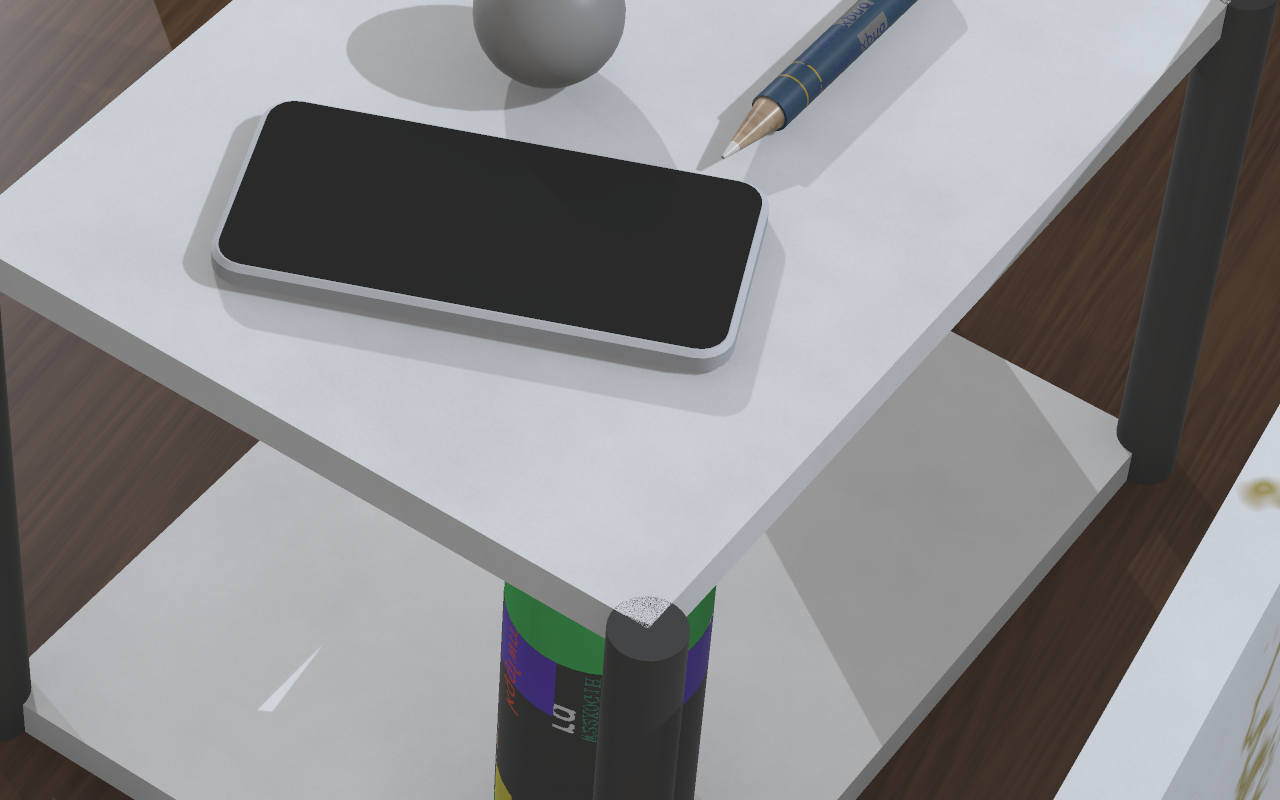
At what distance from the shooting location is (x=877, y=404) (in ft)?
3.651

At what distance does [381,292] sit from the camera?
110.5cm

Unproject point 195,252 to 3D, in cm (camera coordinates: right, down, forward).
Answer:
(-12.0, -4.0, 112.3)

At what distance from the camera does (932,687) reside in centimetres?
128.6

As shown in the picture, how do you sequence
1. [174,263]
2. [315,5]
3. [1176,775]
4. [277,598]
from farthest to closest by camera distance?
[277,598]
[315,5]
[174,263]
[1176,775]

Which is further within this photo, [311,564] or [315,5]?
[311,564]

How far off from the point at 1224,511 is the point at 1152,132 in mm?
557

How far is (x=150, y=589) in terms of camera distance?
129.5 centimetres

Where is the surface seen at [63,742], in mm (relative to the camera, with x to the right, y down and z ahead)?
(-174, 104, 1261)

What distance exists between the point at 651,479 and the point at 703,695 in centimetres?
13.0

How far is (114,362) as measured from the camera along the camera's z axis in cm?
137.8

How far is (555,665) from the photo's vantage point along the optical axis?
1.149m

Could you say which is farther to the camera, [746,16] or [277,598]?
[277,598]

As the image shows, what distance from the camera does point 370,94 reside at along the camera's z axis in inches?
46.01

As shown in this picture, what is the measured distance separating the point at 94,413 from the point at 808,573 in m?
0.241

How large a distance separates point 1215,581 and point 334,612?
1.413ft

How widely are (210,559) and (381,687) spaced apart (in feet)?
0.243

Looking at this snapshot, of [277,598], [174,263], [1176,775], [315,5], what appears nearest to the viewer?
[1176,775]

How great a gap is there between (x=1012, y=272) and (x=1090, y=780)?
1.836ft

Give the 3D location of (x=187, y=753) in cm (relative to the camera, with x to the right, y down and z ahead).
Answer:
(-13.6, 10.6, 125.2)

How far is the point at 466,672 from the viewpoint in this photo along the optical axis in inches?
50.38

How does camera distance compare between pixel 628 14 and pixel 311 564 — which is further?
pixel 311 564

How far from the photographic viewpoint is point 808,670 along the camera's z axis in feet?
4.225
